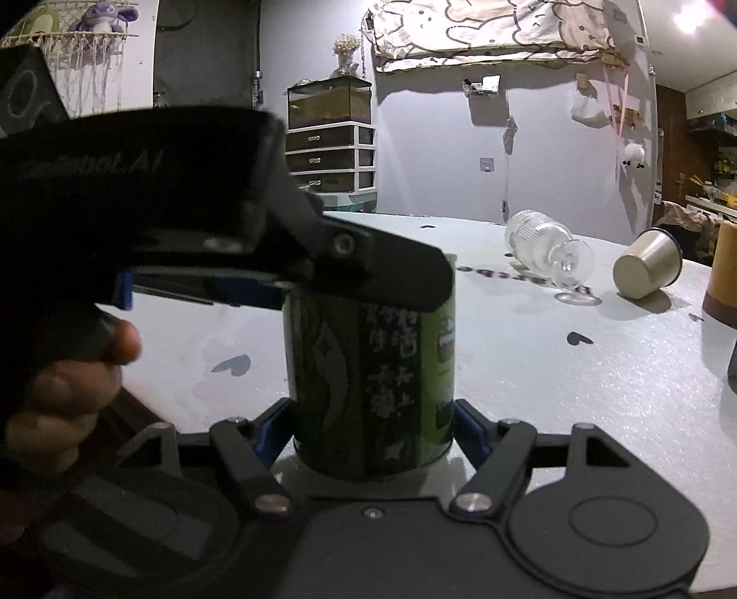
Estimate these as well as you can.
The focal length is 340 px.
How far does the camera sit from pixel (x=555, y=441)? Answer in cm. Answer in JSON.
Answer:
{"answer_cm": 8.2}
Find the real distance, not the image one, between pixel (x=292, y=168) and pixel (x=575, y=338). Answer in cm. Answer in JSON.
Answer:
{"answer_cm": 131.1}
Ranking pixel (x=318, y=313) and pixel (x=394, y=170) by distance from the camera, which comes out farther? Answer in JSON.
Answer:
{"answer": "pixel (x=394, y=170)"}
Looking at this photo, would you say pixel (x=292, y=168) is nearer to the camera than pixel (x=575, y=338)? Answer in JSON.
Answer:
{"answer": false}
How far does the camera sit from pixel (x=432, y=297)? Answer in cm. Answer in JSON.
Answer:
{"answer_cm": 8.7}
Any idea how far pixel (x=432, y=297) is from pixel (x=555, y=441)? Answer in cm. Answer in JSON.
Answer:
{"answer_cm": 5.3}
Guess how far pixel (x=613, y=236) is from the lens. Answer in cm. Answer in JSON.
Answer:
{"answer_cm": 102.7}
